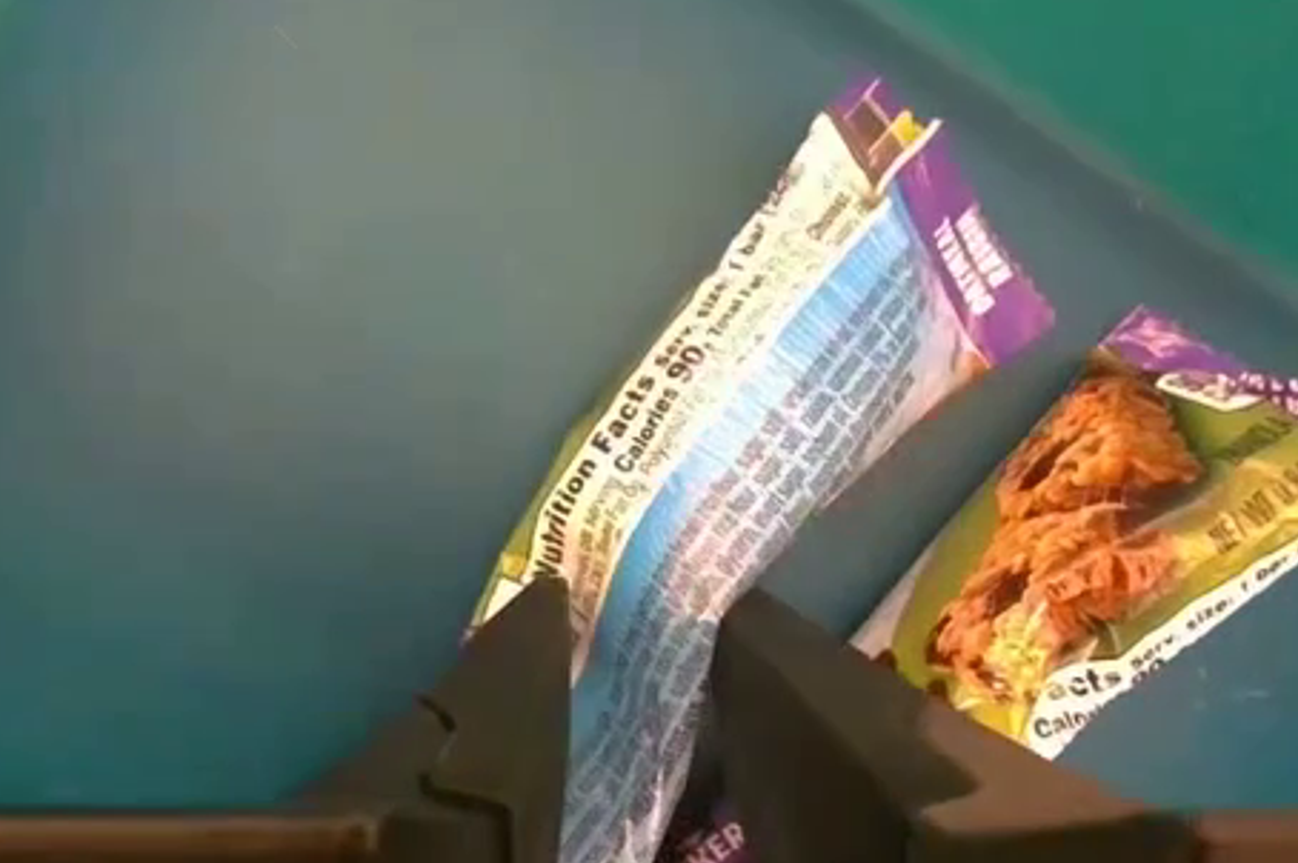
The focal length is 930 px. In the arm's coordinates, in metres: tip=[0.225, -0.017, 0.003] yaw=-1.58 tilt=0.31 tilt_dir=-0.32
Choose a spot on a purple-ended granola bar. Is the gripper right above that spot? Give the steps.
Purple-ended granola bar: pixel (736, 492)
Where the gripper would land: (645, 608)
Error right in the image ≈ 0.011 m
Error up in the image ≈ 0.014 m
Image right, in the arm's axes = (cos(yaw), sin(yaw)) = (cos(-1.58), sin(-1.58)) = (-0.009, -1.000)
Image up, in the arm's axes = (-sin(yaw), cos(yaw)) = (1.000, -0.009)
Move = error right × image right + error up × image up = 0.011 × (-0.009, -1.000) + 0.014 × (1.000, -0.009) = (0.014, -0.011) m
Goal = tip + move = (0.225, -0.017) + (0.014, -0.011) = (0.239, -0.028) m
Distance to move = √(0.014² + (-0.011)²) = 0.018 m
Lined up (within 0.02 m)? 0.018 < 0.02, so yes
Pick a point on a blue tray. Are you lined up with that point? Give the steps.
Blue tray: pixel (64, 364)
Where the gripper would land: (645, 608)
Error right in the image ≈ -0.072 m
Error up in the image ≈ 0.029 m
Image right, in the arm's axes = (cos(yaw), sin(yaw)) = (cos(-1.58), sin(-1.58)) = (-0.009, -1.000)
Image up, in the arm's axes = (-sin(yaw), cos(yaw)) = (1.000, -0.009)
Move = error right × image right + error up × image up = -0.072 × (-0.009, -1.000) + 0.029 × (1.000, -0.009) = (0.030, 0.072) m
Goal = tip + move = (0.225, -0.017) + (0.030, 0.072) = (0.255, 0.055) m
Distance to move = √(0.030² + 0.072²) = 0.078 m
Lined up (within 0.02 m)? 0.078 ≥ 0.02, so no
